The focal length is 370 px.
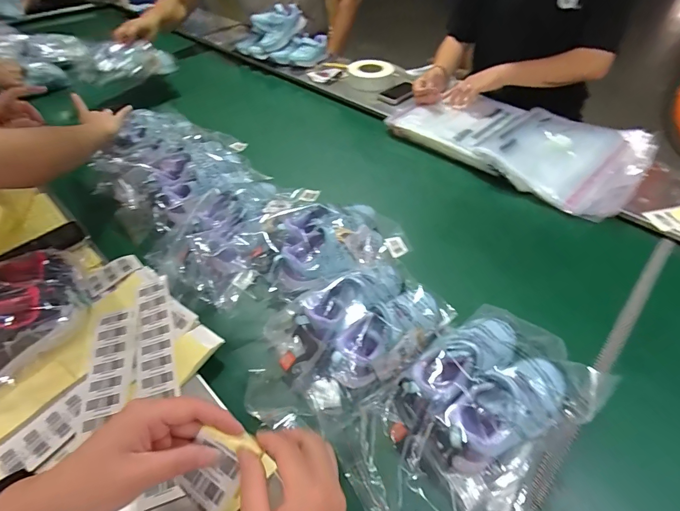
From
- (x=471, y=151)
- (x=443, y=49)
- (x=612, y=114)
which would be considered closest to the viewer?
(x=471, y=151)

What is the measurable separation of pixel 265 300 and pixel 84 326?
0.26 meters

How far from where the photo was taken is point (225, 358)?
54.5cm

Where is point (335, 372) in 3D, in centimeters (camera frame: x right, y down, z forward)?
(-0.6, 13.9, 43.6)

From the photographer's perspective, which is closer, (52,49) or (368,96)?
(368,96)

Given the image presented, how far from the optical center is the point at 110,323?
1.766ft

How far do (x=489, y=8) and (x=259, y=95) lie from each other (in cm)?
78.5

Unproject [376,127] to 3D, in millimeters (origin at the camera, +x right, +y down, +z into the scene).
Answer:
(106, -371, 1057)

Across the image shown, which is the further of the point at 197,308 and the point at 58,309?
the point at 197,308

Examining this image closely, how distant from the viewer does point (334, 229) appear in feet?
2.00

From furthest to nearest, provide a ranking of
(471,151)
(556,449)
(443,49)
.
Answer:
(443,49) → (471,151) → (556,449)

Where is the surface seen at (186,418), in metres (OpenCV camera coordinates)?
(-0.123, 0.131, 0.293)

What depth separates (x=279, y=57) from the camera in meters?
1.23

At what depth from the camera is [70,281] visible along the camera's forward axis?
560mm

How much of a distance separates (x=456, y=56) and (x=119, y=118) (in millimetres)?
924

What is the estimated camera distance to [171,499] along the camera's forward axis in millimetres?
402

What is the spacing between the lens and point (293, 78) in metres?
1.24

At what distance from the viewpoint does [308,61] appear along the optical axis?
49.03 inches

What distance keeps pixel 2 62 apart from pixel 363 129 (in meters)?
1.05

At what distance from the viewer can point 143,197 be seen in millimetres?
743

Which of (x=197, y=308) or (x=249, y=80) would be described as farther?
(x=249, y=80)

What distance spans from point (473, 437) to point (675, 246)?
0.58 metres

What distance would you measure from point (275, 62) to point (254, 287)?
950 millimetres
